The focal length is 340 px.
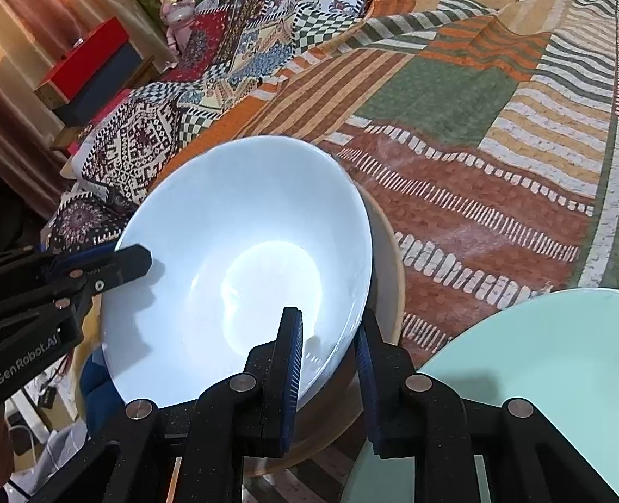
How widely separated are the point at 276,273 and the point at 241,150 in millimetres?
68

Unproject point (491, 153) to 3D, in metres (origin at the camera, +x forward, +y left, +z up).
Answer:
(0.182, -0.113, 0.061)

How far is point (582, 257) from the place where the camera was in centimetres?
12.6

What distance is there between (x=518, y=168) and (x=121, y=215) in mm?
578

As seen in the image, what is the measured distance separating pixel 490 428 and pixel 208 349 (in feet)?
0.478

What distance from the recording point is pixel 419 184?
190 mm

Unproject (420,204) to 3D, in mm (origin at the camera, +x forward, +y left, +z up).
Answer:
(183, -63, 27)

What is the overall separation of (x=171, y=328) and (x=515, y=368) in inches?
6.68

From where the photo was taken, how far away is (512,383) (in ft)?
0.355

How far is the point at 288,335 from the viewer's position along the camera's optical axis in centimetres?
10.0

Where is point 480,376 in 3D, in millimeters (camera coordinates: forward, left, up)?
(111, -65, -49)

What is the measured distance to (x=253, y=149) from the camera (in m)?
0.167

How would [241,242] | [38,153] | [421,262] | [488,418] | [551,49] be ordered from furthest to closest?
[38,153] > [551,49] > [241,242] > [421,262] > [488,418]

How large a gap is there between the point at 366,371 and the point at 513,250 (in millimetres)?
112

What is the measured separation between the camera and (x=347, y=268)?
0.139 m

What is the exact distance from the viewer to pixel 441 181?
185 mm

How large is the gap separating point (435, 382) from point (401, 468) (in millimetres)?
55

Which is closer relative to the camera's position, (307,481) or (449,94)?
(307,481)

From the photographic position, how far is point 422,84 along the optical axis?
0.236 meters

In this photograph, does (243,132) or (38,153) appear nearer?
(243,132)

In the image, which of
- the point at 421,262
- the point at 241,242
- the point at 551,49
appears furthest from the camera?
the point at 551,49

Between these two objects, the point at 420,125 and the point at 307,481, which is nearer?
the point at 307,481

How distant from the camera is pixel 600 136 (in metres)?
0.155
